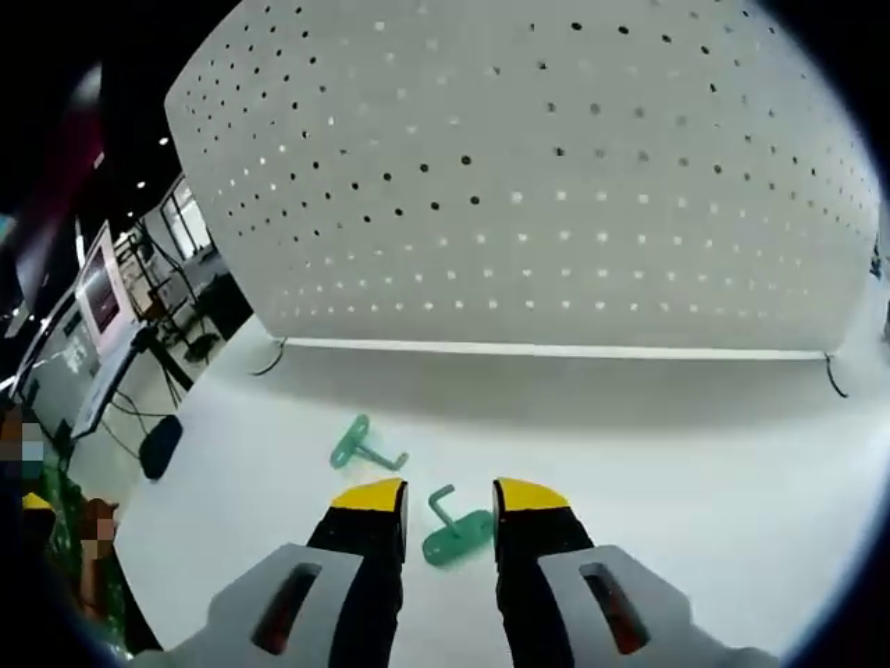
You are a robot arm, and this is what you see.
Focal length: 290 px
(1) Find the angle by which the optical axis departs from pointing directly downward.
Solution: 52°
